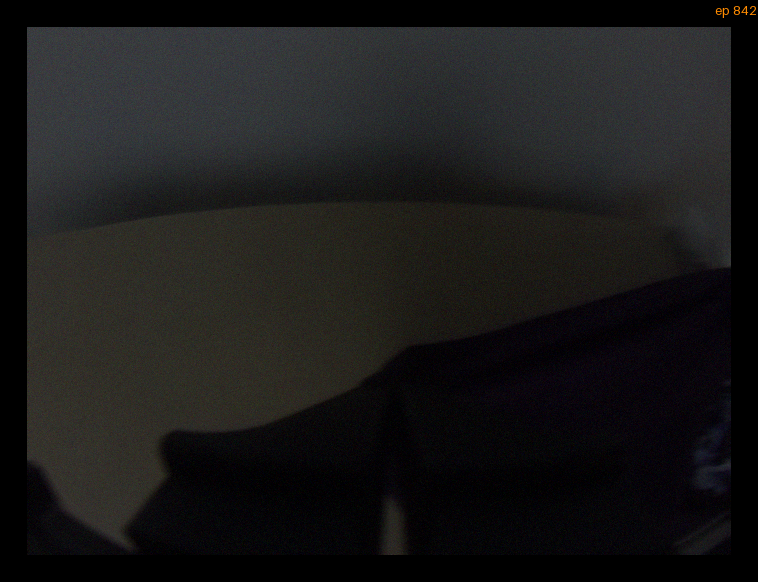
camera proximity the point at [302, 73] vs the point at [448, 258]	point at [448, 258]
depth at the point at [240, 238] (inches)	8
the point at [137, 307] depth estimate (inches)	6
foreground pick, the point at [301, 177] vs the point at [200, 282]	point at [200, 282]
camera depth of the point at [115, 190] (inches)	13
